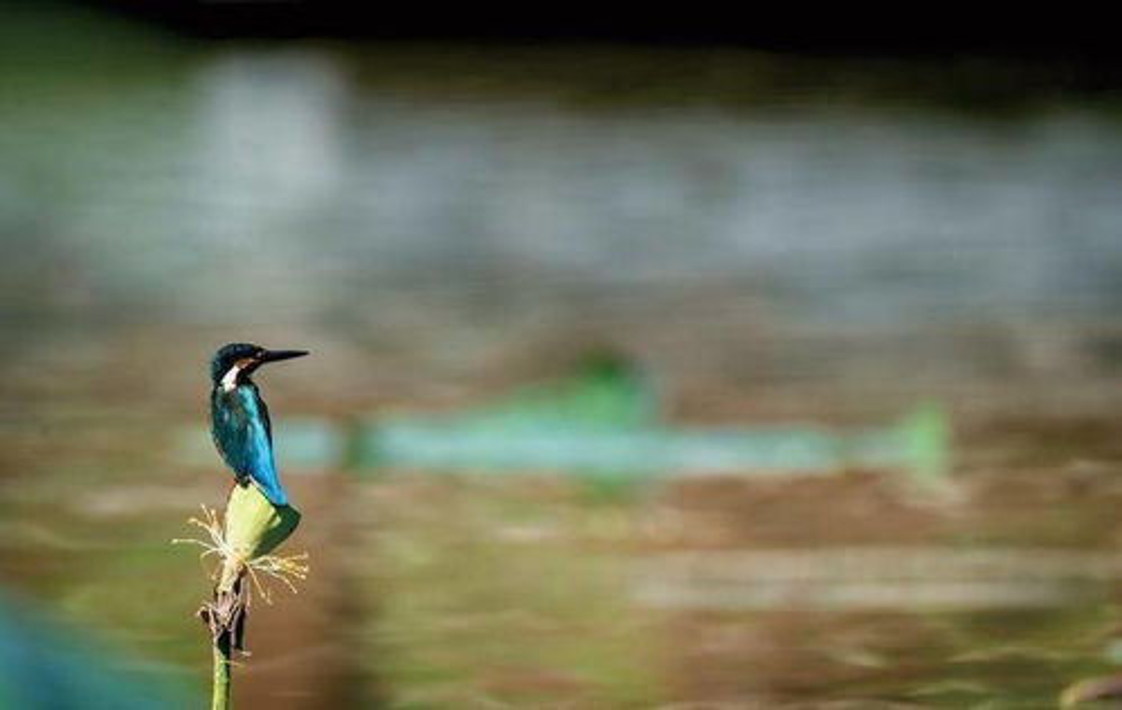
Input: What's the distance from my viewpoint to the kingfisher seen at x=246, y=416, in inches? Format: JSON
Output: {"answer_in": 92.8}
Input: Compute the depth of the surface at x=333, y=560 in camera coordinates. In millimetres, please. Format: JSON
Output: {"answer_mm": 3308}
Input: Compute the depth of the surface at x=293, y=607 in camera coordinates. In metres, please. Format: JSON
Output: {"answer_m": 3.232}
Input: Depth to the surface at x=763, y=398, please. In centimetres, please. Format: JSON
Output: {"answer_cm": 351.7}
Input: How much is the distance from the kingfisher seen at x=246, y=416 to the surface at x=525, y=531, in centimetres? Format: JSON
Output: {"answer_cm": 101.2}
